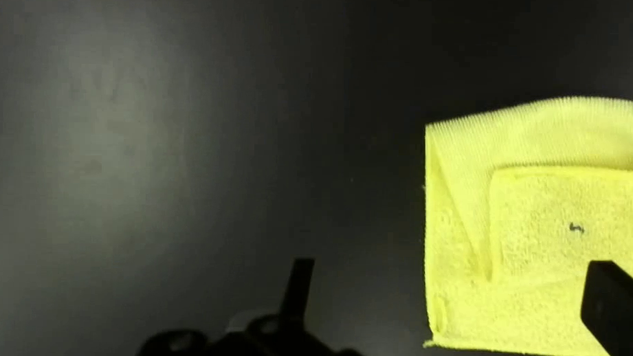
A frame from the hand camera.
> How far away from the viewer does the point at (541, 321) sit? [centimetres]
roughly 28.3cm
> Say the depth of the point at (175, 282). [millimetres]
roughly 341mm
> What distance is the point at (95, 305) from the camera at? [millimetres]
roughly 358mm
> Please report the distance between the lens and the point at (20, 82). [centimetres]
roughly 33.5cm
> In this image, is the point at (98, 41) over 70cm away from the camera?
no
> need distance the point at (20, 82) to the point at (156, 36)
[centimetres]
roughly 9.6cm
